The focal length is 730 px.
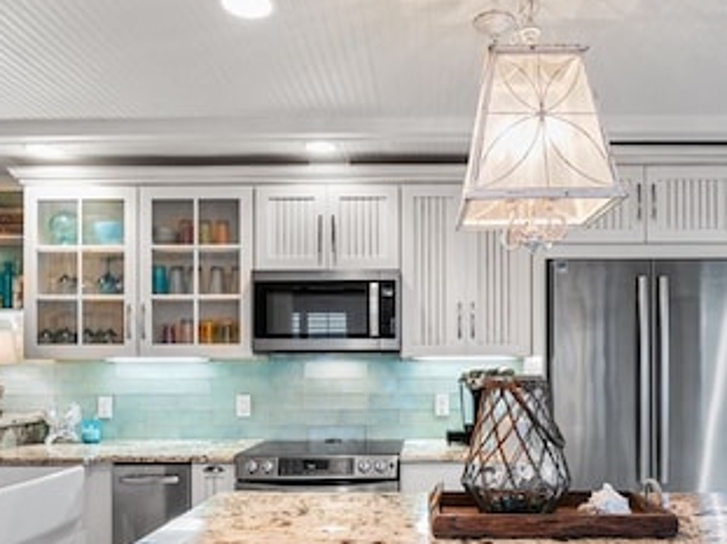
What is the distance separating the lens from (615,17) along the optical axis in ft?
8.11

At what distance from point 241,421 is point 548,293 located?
188cm

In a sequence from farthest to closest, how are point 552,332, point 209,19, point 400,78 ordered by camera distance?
point 552,332, point 400,78, point 209,19

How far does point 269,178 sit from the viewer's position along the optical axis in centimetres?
409

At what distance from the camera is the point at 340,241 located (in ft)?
13.1

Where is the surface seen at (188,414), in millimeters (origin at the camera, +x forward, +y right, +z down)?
(4278, -1009, 836)

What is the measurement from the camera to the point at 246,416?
423cm

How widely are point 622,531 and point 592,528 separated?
69 millimetres

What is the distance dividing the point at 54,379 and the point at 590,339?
3.06 m

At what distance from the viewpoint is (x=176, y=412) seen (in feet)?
14.1

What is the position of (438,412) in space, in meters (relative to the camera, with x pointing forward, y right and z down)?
(4.12, 0.43, 0.81)

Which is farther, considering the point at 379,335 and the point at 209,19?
the point at 379,335

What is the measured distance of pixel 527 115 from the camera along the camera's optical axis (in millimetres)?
1656

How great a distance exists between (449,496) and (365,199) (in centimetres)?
234

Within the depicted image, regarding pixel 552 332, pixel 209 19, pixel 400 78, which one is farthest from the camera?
pixel 552 332

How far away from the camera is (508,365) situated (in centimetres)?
416

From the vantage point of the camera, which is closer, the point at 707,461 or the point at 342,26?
the point at 342,26

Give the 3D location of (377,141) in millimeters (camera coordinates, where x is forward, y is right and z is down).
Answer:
(3668, 77, -621)

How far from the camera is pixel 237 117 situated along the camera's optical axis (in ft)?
11.9

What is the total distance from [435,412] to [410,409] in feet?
0.49

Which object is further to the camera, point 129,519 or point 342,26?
point 129,519

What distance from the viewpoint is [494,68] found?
5.65 feet

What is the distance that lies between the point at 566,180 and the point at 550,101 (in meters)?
0.19
